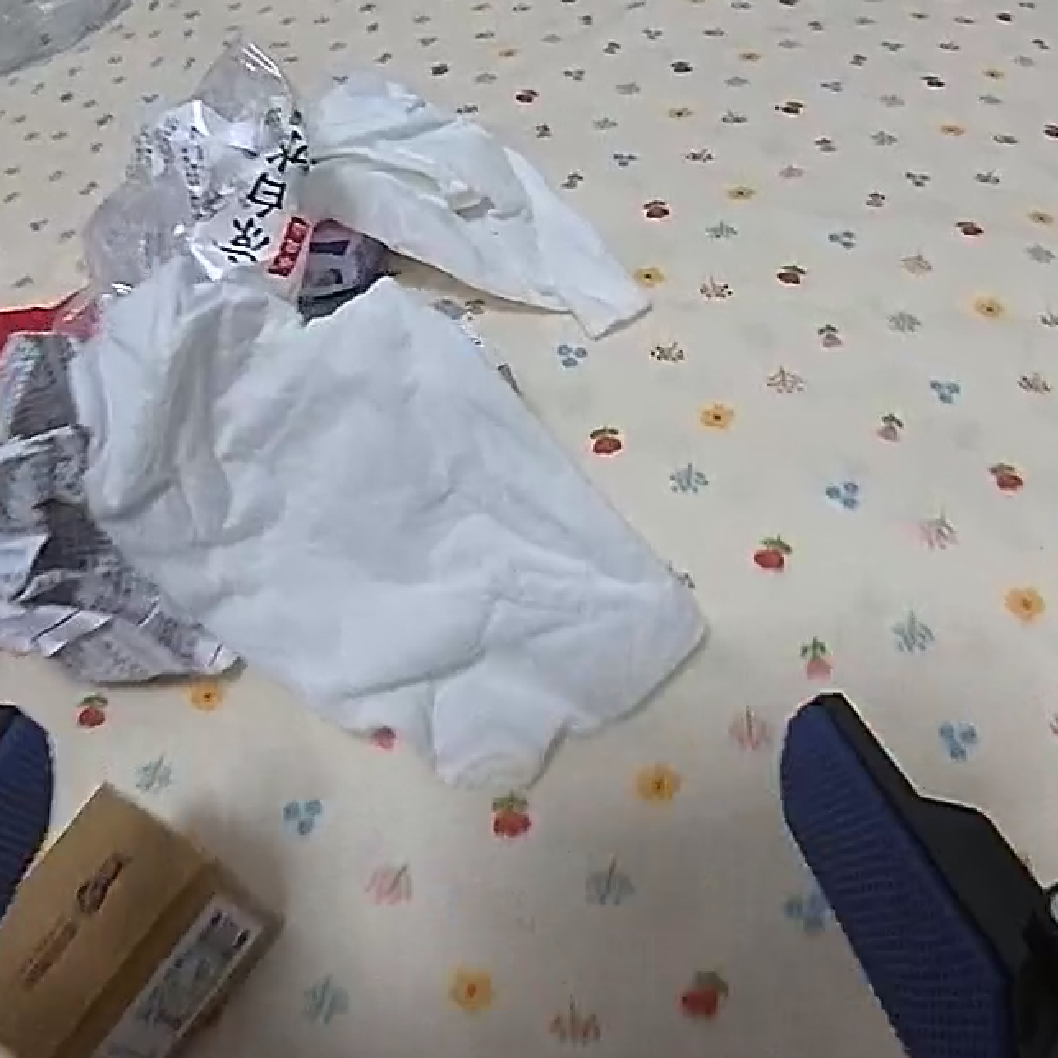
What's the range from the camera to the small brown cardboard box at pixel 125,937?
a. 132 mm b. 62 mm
a

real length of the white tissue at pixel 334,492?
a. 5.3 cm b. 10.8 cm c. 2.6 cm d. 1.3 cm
b

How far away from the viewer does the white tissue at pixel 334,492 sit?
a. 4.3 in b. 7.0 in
b

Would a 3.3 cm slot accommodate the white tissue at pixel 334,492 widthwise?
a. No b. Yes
a

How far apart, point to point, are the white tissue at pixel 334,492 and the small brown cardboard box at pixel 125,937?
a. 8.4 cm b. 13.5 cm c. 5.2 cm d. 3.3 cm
a

